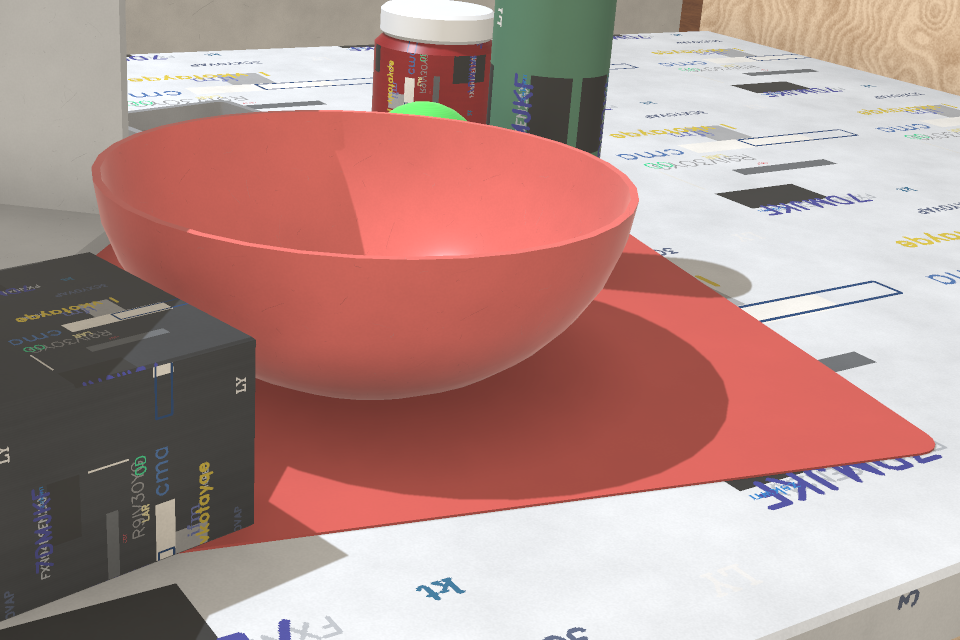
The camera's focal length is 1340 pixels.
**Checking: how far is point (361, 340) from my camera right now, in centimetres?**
41.8 cm.

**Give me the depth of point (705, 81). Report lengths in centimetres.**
109.7 cm.

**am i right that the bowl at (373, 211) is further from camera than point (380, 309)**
Yes.

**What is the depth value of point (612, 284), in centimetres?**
61.2 cm.

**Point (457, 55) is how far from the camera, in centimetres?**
70.2 cm.

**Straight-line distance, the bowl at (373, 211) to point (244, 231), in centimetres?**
5.8 cm.

